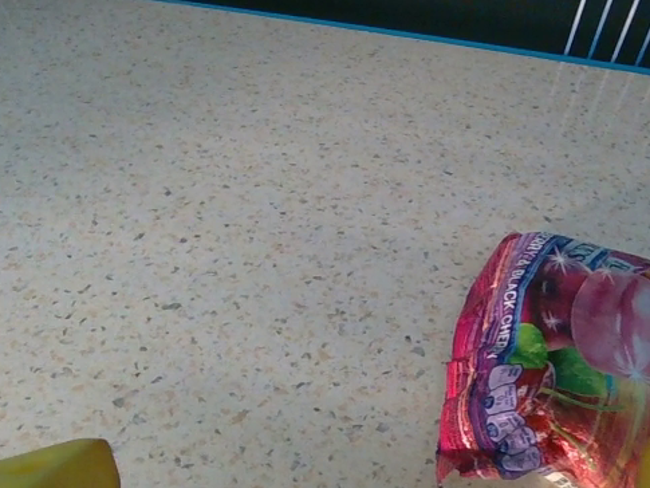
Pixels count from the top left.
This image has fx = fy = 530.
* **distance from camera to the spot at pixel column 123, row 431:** 181 millimetres.
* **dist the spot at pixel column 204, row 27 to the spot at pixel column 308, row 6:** 92 millimetres.
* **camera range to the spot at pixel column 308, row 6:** 445 millimetres.
